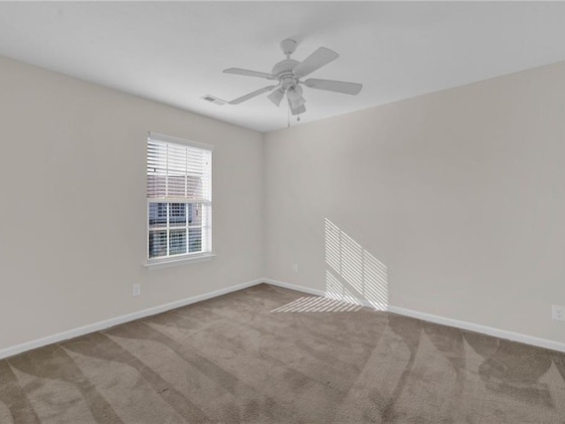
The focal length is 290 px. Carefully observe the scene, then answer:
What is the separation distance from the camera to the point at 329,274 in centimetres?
433

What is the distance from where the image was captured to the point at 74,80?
2.88 meters

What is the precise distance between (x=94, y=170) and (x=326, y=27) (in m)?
2.64

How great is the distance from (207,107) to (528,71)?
347 cm

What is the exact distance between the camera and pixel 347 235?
4129 millimetres

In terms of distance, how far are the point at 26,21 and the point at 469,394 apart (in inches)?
161

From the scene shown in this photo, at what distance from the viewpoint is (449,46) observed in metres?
2.45

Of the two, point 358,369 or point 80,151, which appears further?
point 80,151

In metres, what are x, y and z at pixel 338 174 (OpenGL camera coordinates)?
(0.80, 0.54, -4.24)

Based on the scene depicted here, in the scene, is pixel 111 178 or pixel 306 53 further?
pixel 111 178

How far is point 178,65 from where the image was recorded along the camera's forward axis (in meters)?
2.68

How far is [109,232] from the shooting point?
3155 millimetres

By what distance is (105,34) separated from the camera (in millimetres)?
2182

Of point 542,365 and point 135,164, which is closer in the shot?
point 542,365

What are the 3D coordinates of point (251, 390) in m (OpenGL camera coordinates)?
(-0.23, -1.28, -2.10)

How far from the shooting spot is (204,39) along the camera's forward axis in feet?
7.50

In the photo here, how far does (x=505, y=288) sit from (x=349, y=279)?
1712 mm

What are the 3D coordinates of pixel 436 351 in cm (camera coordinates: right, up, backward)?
(139, -127, -270)

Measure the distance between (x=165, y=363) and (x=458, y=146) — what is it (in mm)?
3612

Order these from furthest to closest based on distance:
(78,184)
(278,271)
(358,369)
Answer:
(278,271), (78,184), (358,369)

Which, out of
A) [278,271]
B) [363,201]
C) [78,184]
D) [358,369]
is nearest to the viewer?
[358,369]

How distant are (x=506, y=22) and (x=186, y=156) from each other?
3505 mm

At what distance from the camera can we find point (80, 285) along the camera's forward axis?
293 cm
